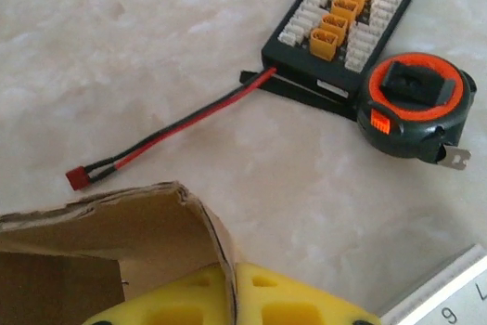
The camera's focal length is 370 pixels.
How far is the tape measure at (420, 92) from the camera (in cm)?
19.7
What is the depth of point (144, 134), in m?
0.248
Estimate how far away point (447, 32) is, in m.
0.240
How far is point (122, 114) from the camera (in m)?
0.256
